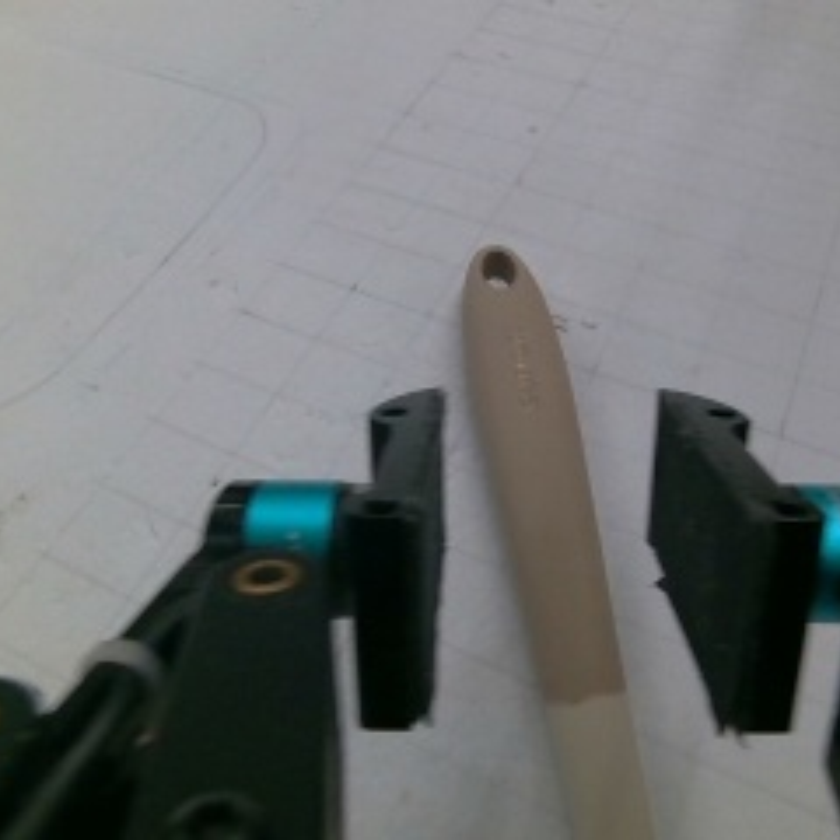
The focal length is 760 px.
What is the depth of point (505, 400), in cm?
17.4
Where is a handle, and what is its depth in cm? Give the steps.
Pixel: (540, 421)
Endpoints: (507, 556), (596, 536)
Size in pixels = sqrt((596 - 507)^2 + (556 - 536)^2) = 91 px
Physical size: about 1.9 cm
Distance = focal length * physical size / size in pixels = 760 * 1.9 / 91 = 15.9 cm
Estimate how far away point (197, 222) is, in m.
0.23
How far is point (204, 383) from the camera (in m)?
0.19
